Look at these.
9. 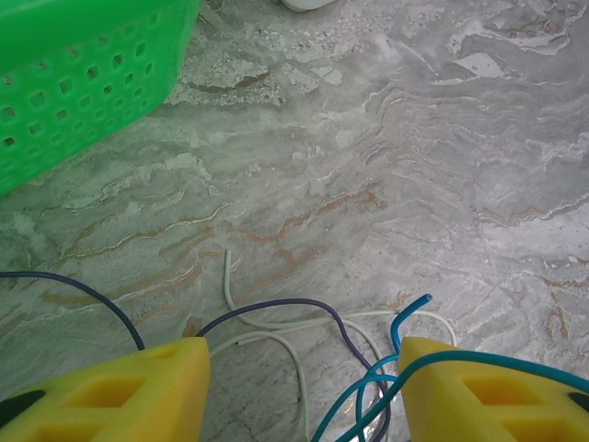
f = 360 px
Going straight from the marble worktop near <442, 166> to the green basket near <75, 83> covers 16.6 cm.
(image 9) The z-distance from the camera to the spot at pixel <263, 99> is 17.2 cm.
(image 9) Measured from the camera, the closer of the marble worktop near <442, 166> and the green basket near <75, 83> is the green basket.
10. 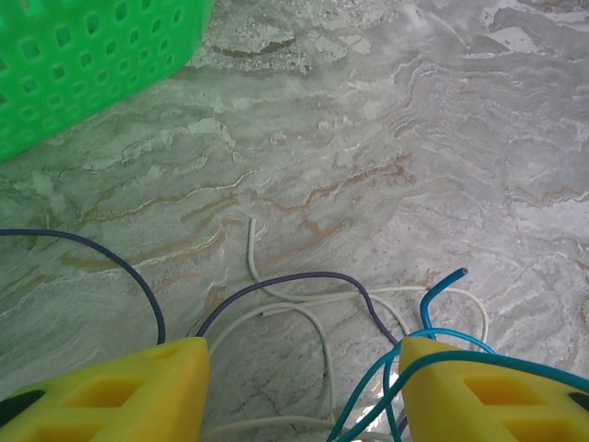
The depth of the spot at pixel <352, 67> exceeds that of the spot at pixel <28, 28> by 10.4 cm.
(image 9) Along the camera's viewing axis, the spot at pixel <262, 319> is 13.8 cm out.
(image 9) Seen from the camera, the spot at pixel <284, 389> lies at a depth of 13.2 cm.
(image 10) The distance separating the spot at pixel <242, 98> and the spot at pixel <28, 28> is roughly 8.8 cm.
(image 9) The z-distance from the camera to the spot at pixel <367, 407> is 13.8 cm.
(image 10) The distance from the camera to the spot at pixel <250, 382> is 12.0 cm.
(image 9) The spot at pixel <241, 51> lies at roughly 17.8 cm from the camera.
